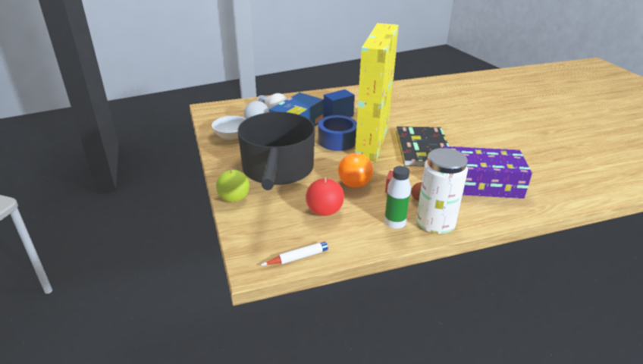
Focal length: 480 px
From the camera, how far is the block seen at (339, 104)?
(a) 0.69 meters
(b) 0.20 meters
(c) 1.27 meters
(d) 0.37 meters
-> (c)
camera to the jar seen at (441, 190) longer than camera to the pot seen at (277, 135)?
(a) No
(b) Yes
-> (a)
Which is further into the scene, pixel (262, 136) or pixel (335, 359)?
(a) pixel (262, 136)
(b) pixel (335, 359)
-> (b)
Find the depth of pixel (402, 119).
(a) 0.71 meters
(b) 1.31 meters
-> (b)
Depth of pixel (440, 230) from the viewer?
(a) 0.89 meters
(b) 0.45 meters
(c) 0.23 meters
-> (a)
